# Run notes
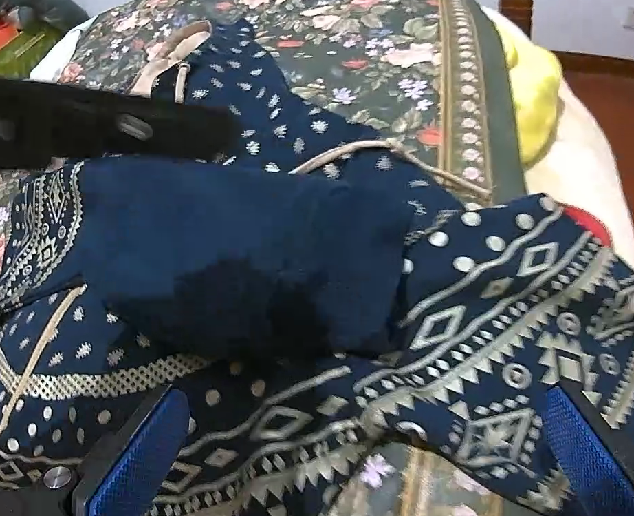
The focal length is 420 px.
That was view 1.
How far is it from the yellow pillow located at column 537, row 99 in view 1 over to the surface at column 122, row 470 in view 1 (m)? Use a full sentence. Between the yellow pillow located at column 537, row 99 in view 1 and the surface at column 122, row 470 in view 1, the distance is 0.397 meters.
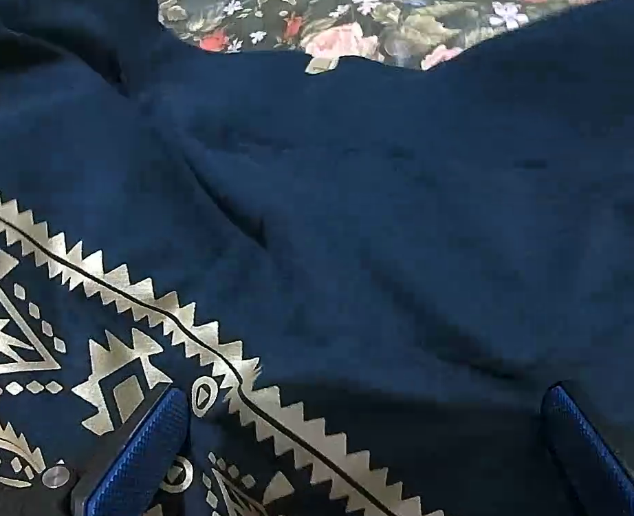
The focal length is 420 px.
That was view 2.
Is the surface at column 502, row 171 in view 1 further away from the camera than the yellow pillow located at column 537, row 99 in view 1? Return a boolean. false
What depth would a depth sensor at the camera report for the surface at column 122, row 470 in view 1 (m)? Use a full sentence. The surface at column 122, row 470 in view 1 has a depth from the camera of 0.074 meters.
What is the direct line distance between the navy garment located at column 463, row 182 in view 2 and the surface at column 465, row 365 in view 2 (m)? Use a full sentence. The distance of the navy garment located at column 463, row 182 in view 2 from the surface at column 465, row 365 in view 2 is about 0.055 meters.
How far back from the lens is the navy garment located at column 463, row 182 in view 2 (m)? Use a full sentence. In camera coordinates, the navy garment located at column 463, row 182 in view 2 has a depth of 0.122 meters.
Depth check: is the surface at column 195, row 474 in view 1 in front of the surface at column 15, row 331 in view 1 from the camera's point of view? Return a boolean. true
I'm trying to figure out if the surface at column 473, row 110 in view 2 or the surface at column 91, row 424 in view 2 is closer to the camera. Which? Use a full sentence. Of the surface at column 473, row 110 in view 2 and the surface at column 91, row 424 in view 2, the camera is closer to the surface at column 91, row 424 in view 2.
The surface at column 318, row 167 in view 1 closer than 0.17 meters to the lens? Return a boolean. false
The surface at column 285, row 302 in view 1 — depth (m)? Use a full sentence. The estimated depth of the surface at column 285, row 302 in view 1 from the camera is 0.191 meters.
